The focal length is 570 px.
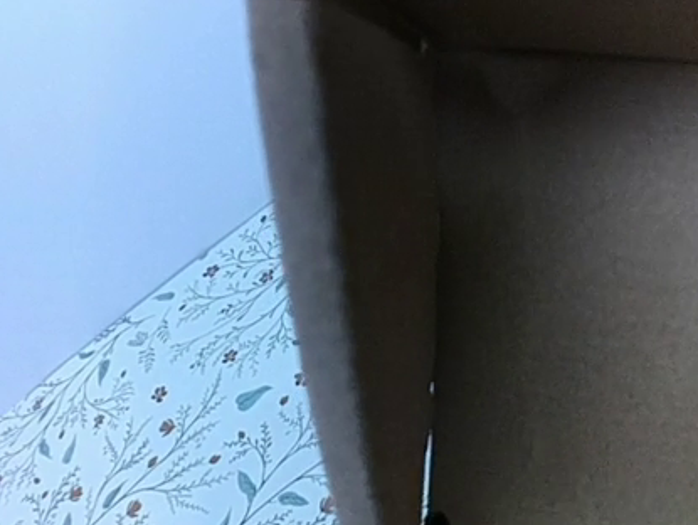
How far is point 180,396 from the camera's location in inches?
18.29

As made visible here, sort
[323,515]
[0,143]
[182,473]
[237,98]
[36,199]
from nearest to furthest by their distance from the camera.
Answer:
1. [323,515]
2. [182,473]
3. [0,143]
4. [36,199]
5. [237,98]

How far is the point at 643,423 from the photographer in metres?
0.085

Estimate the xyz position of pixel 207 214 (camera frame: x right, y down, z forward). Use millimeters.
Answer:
(-149, -49, 589)

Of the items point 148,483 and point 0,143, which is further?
point 0,143

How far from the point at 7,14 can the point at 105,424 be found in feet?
1.199

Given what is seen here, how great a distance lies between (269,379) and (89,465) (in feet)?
0.607

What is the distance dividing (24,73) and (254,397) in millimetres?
340

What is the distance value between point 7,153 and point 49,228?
84 mm

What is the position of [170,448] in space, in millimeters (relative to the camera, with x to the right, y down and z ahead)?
(-143, 147, 427)

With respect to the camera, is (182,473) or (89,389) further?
(89,389)

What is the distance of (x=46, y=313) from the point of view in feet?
1.752

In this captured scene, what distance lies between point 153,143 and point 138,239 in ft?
0.328

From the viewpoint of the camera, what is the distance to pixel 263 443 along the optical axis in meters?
0.399

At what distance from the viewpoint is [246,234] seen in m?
0.595

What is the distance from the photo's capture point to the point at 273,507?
0.359 m

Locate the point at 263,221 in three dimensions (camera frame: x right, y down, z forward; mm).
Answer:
(-91, -43, 601)

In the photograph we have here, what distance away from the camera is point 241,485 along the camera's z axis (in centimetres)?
38.0

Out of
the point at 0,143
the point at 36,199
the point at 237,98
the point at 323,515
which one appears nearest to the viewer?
the point at 323,515

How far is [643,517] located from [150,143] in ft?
1.722

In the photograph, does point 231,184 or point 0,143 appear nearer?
point 0,143

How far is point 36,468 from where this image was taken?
46.8cm

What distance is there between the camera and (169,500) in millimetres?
392
